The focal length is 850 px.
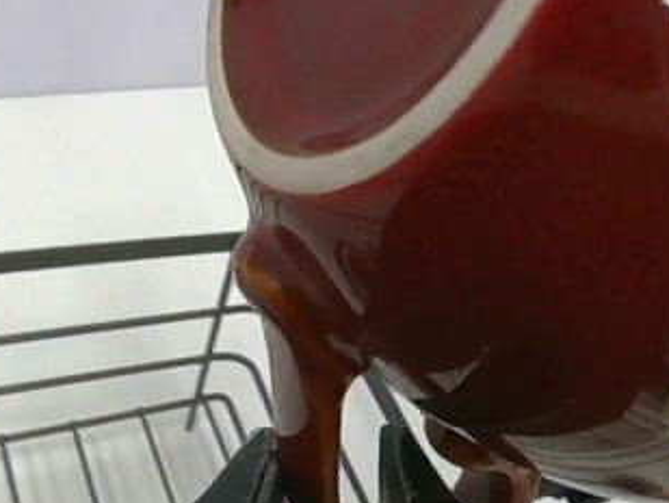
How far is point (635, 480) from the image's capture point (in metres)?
0.099

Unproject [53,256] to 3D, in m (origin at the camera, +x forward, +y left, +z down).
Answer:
(0.322, 0.107, 0.002)

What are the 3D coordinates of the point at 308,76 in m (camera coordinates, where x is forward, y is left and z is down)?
(0.089, 0.003, -0.018)

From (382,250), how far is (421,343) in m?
0.013

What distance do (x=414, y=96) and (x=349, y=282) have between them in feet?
0.074

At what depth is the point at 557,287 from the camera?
7.6cm

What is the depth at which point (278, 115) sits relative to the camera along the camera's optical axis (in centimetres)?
9.1

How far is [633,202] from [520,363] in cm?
2.1

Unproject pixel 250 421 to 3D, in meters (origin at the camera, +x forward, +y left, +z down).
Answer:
(0.415, 0.042, 0.085)

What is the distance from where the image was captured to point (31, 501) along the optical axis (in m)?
0.354

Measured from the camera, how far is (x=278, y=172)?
88 mm

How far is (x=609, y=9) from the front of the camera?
63 millimetres

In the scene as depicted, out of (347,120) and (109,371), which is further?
(109,371)

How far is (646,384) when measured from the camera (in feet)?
0.266

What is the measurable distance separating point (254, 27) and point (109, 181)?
427mm

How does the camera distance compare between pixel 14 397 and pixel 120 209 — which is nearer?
pixel 14 397

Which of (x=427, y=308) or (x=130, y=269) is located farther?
(x=130, y=269)

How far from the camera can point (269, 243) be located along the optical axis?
97 millimetres

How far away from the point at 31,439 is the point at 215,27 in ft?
1.045

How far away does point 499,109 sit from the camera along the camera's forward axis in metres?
0.069

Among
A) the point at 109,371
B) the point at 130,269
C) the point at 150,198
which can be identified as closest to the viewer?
the point at 109,371

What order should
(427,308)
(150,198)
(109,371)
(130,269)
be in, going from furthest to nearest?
(150,198), (130,269), (109,371), (427,308)

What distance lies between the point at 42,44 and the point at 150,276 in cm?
16.3
